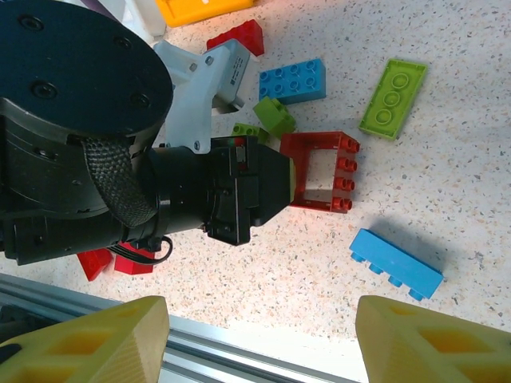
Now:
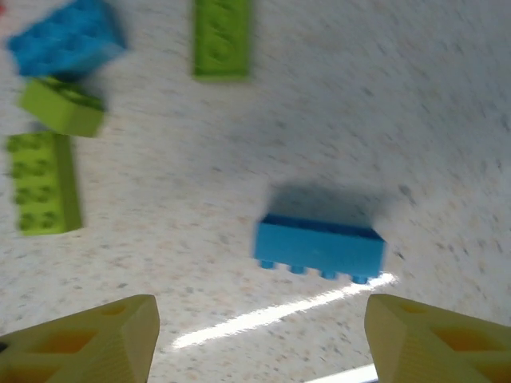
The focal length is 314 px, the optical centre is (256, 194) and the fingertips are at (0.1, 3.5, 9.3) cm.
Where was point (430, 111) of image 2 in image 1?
out of view
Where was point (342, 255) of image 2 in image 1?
[409, 273]
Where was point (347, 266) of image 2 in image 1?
[410, 282]
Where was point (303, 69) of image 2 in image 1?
[434, 145]
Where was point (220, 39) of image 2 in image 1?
[385, 108]
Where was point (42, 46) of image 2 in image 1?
[277, 81]
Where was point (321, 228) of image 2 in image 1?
[402, 250]
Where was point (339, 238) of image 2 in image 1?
[412, 260]
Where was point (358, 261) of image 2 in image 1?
[419, 281]
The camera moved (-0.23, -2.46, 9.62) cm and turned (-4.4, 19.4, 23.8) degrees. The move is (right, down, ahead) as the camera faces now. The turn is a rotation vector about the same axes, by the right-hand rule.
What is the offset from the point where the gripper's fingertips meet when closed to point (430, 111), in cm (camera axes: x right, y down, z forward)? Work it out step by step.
Same point in image 1: out of view, so can't triangulate
Estimated depth ≈ 16.7 cm
Right of the camera ≈ 9.4 cm
Down from the camera ≈ -4.5 cm
Offset = (right, down, depth) − fingertips = (9.4, -4.5, 16.7) − (0.1, 3.5, 9.3) = (9.3, -8.0, 7.4) cm
Would closing now pinch that exact spot? no
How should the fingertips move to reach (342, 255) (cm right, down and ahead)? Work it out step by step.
Same point in image 1: (409, 273)
Lens distortion: small
Without the rotation = (409, 273) rotated by (4.4, -19.4, -23.8) degrees = (305, 201)
Disparity in y = 201 − 255 = -54 px
Pixels from centre = 201 − 194 = 7 px
Depth = (focal length × move down − pixels from centre × move ahead) ÷ disparity = (314 × (-2.46) − 7 × 9.62) ÷ (-54) = (-772.44 − 67.34) ÷ (-54) = -839.78 ÷ (-54) = 15.6 cm
Right of the camera = (x − centre x) × depth ÷ focal length = (342 − 256) × 15.6 ÷ 314 = 4.3 cm
Down from the camera = (y − centre y) × depth ÷ focal length = (255 − 194) × 15.6 ÷ 314 = 3.0 cm
Offset = (right, down, depth) − fingertips = (4.3, 3.0, 15.6) − (0.1, 3.5, 9.3) = (4.2, -0.5, 6.3) cm
Would closing now pinch that exact spot? no
